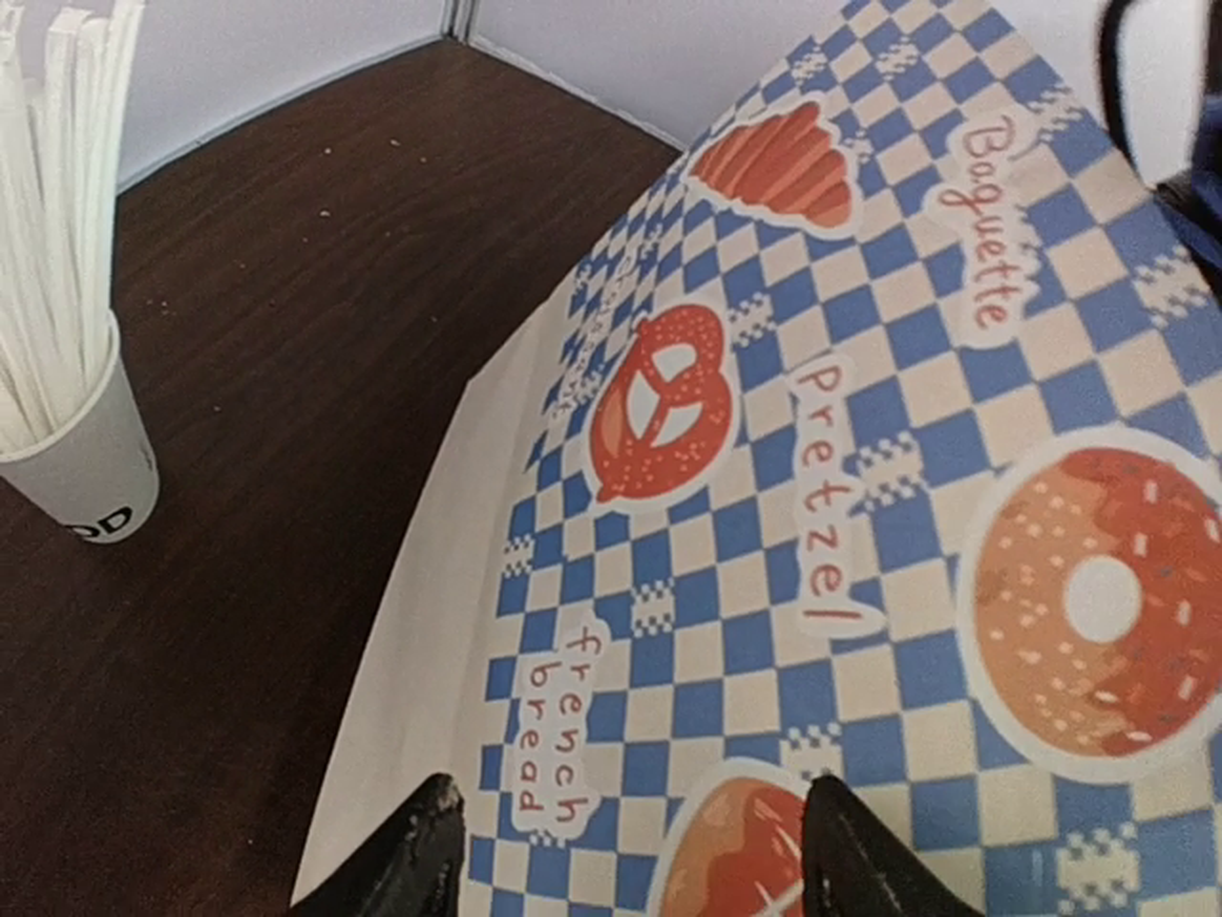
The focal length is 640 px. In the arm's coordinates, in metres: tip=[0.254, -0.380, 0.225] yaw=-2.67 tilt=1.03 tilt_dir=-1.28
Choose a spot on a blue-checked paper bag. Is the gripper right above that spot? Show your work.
Blue-checked paper bag: at (829, 430)
Going straight down, the gripper lands at: (570, 822)
Offset right in the image ≈ 0.034 m
Offset up in the image ≈ 0.069 m
Image right, in the arm's axes = (cos(yaw), sin(yaw)) = (cos(-2.67), sin(-2.67)) = (-0.891, -0.454)
Image up, in the arm's axes = (-sin(yaw), cos(yaw)) = (0.454, -0.891)
Move = offset right × image right + offset up × image up = 0.034 × (-0.891, -0.454) + 0.069 × (0.454, -0.891) = (0.001, -0.077) m
New position = tip + move = (0.254, -0.380) + (0.001, -0.077) = (0.255, -0.457) m
Distance to move = √(0.001² + (-0.077)²) = 0.077 m
Lined up (within 0.02 m)? 0.077 ≥ 0.02, so no
